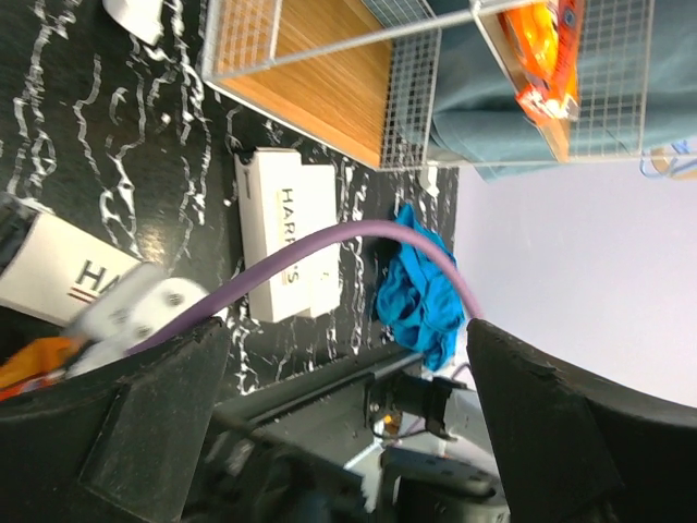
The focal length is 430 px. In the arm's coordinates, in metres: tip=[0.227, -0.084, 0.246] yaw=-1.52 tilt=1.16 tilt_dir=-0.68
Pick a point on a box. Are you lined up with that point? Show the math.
Box: at (272, 184)
Spot straight below the gripper: (74, 273)
Error right in the image ≈ 0.179 m
Error up in the image ≈ 0.066 m
Image right, in the arm's axes = (cos(yaw), sin(yaw)) = (cos(-1.52), sin(-1.52)) = (0.051, -0.999)
Image up, in the arm's axes = (-sin(yaw), cos(yaw)) = (0.999, 0.051)
Move = error right × image right + error up × image up = 0.179 × (0.051, -0.999) + 0.066 × (0.999, 0.051) = (0.075, -0.175) m
Target = tip + move = (0.227, -0.084) + (0.075, -0.175) = (0.302, -0.259) m
Distance to move = √(0.075² + (-0.175)²) = 0.190 m
Lined up (within 0.02 m)? 0.190 ≥ 0.02, so no
